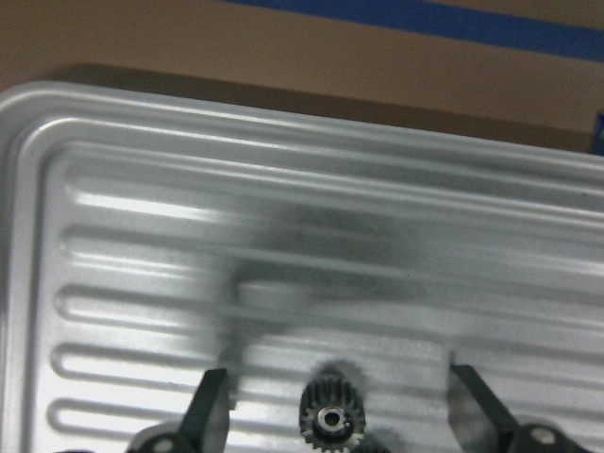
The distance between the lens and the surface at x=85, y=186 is 14 cm.
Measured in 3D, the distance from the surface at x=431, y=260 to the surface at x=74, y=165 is 12 cm.
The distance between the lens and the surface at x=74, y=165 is 14 cm.
